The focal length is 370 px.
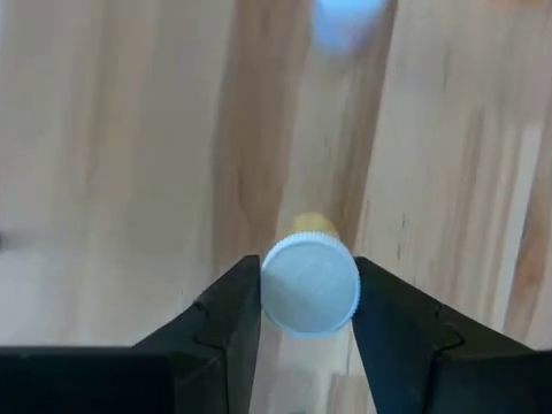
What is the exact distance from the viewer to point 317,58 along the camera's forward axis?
0.691 ft

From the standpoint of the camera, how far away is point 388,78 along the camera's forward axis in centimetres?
20.9

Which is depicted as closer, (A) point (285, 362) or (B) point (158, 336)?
(B) point (158, 336)

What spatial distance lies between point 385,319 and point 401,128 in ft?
0.510

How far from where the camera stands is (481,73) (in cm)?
20.6

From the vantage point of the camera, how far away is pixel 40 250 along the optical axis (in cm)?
22.3

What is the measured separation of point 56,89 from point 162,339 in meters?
0.215

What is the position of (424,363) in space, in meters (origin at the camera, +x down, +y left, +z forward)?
(0.027, -0.026, 0.064)

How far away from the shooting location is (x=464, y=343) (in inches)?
2.37

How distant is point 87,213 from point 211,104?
0.098 meters

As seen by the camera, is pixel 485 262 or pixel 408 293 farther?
pixel 485 262

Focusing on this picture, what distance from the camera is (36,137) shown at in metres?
0.221

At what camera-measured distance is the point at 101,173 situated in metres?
0.220

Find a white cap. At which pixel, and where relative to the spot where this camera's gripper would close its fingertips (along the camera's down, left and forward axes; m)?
[308,285], offset (0.000, 0.002, -0.017)

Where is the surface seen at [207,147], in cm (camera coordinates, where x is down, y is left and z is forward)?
(-3.4, 4.0, 21.6)

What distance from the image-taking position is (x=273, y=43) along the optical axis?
0.212 m

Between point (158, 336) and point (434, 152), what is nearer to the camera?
point (158, 336)

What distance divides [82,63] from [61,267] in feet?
0.399
